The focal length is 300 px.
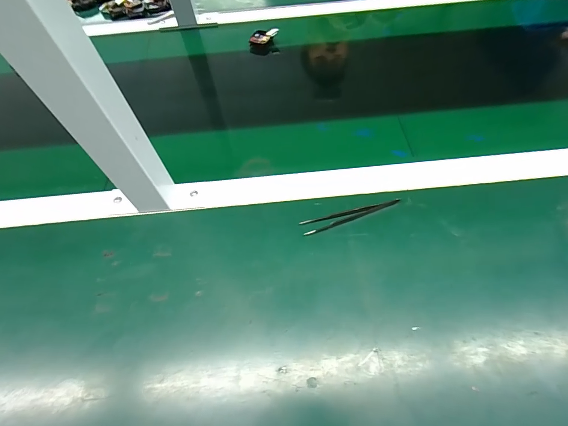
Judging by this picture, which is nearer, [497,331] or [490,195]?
[497,331]

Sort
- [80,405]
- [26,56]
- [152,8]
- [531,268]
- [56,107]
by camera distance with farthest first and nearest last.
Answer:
[152,8] → [531,268] → [80,405] → [56,107] → [26,56]

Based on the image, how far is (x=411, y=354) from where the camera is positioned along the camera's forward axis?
269 millimetres

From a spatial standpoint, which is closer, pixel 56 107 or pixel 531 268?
pixel 56 107

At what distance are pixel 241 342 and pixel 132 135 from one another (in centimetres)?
22.0

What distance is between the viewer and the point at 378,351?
0.889ft

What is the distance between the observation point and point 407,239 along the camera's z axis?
1.070ft

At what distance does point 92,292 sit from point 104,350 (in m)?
0.064

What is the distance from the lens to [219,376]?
0.268 meters

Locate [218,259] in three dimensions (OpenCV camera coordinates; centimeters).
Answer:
(-7.2, 5.0, 32.6)

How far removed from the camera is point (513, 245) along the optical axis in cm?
31.6

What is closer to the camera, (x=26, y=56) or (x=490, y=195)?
(x=26, y=56)

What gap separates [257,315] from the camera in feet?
0.966

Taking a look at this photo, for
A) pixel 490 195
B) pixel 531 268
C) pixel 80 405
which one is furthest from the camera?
pixel 490 195

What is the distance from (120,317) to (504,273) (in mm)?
386

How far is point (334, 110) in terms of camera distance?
1.217 meters

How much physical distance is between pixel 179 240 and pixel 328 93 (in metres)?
1.039

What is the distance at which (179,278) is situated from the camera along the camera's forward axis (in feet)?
1.048

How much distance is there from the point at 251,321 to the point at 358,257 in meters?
0.129

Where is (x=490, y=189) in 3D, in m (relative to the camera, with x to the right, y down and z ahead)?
(0.243, -0.027, 0.350)

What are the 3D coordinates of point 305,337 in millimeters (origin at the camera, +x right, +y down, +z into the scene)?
(21, 118, 284)

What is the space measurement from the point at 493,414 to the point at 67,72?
418 millimetres

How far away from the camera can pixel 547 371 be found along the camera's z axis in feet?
0.842
